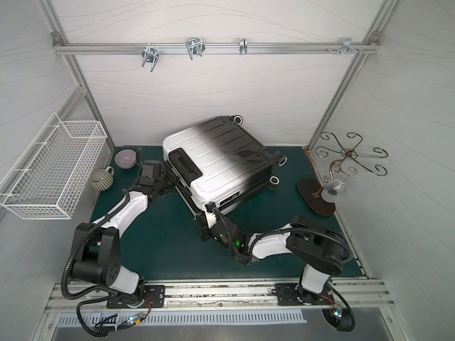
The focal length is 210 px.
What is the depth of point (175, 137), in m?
0.96
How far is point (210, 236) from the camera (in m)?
0.76
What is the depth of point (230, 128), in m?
1.01
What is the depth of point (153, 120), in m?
1.12
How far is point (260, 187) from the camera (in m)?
0.93
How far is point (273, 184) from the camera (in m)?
1.03
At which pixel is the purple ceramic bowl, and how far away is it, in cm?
(124, 158), 113.3 cm
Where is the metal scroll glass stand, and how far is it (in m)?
(309, 193), 1.021 m
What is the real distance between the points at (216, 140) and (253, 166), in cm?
21.2
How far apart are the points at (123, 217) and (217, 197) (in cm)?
36.0
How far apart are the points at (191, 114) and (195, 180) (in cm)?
45.8
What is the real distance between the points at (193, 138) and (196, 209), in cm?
32.4
